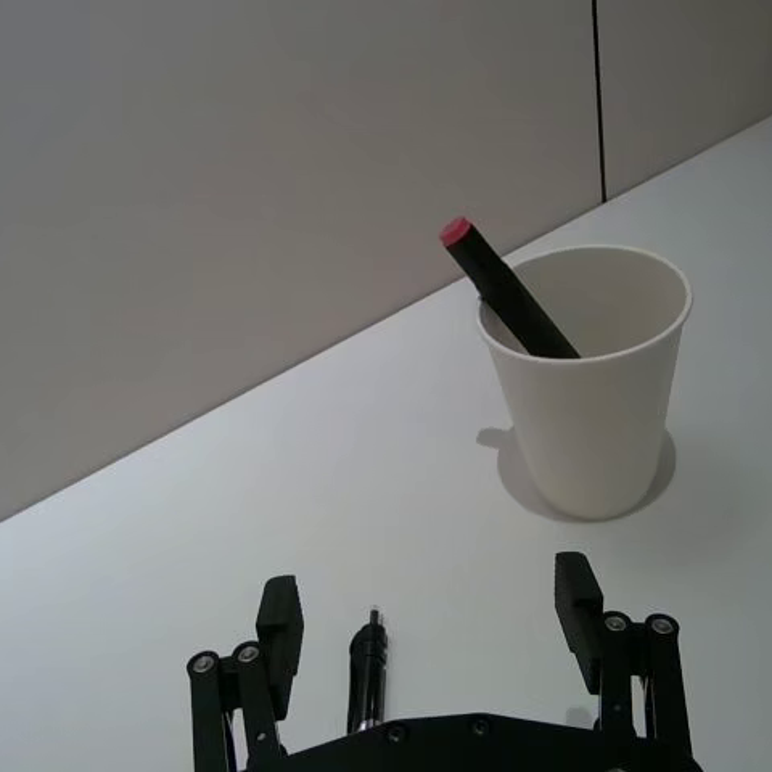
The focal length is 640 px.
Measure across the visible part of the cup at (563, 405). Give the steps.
Physical span ≈ 12.8 cm
Edges: (544, 498), (597, 246)
Span in pixels = √((597 - 544)² + (498 - 246)²) = 258 px
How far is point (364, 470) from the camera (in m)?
0.382
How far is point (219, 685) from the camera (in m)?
0.149
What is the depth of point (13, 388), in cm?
39.9
